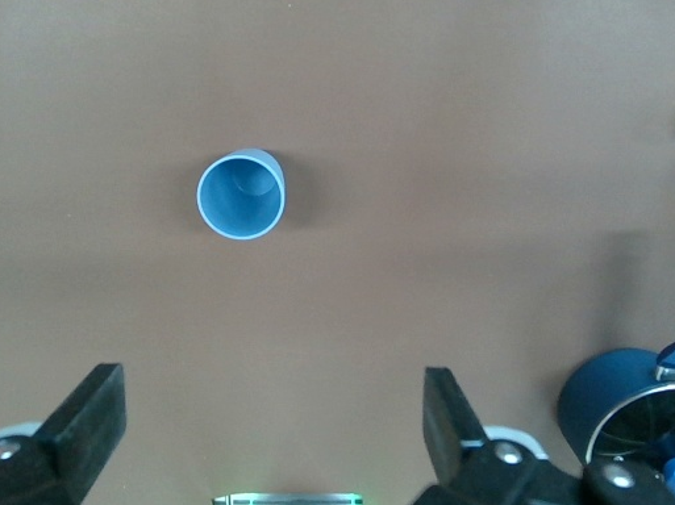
### Is the cup at pixel (x=244, y=186) leftward or rightward of the gripper? Reply in plain English.
Pretty sure it's left.

### Along the approach axis, how far is the cup at pixel (x=244, y=186) ahead of the jaws (centimetres)? Round it. Reply in plain English.
About 39cm.

### wrist cam says up or down from the gripper axis for the cup at pixel (x=244, y=186)? Reply in plain English.
Up in the wrist-cam view.

